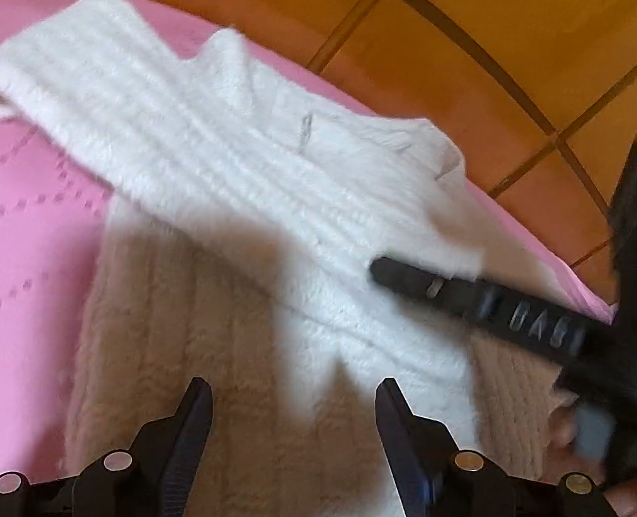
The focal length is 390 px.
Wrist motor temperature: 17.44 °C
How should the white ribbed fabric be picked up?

Pinch a folded edge gently and lift it slowly so the knit doesn't snag or stretch.

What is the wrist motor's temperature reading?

17.44 °C

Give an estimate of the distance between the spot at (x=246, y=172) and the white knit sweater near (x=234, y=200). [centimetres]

2.8cm

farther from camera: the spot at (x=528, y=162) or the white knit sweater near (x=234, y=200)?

the spot at (x=528, y=162)

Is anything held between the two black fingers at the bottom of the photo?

No, the two fingers are open and aren't gripping anything.

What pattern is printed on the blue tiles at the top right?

The tiles are orange-brown, not blue, and look plain.

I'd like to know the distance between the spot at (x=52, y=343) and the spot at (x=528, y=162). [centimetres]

66.1cm

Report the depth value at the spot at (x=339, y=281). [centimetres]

21.4cm

